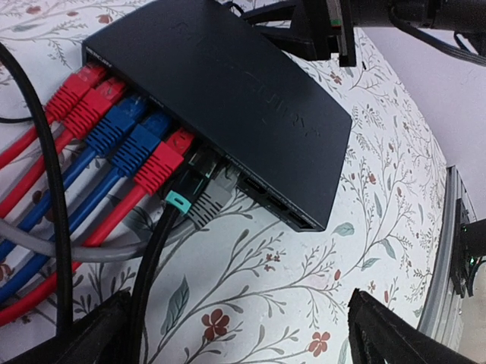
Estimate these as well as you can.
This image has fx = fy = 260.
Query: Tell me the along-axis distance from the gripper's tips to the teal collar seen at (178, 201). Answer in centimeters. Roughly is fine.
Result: The teal collar seen at (178, 201): 3 cm.
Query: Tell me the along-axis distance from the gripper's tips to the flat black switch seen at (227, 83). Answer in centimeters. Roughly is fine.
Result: The flat black switch seen at (227, 83): 7 cm.
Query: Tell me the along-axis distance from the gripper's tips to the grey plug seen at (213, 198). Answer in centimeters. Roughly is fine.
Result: The grey plug seen at (213, 198): 4 cm.
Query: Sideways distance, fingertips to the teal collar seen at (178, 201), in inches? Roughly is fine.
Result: 1 in to the left or so.
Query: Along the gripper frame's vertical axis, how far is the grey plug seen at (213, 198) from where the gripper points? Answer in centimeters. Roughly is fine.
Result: Go 3 cm up.
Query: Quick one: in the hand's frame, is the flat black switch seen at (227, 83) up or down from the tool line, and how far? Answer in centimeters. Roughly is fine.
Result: It's 8 cm up in the gripper's frame.
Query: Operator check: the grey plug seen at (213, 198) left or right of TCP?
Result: Looks like left.
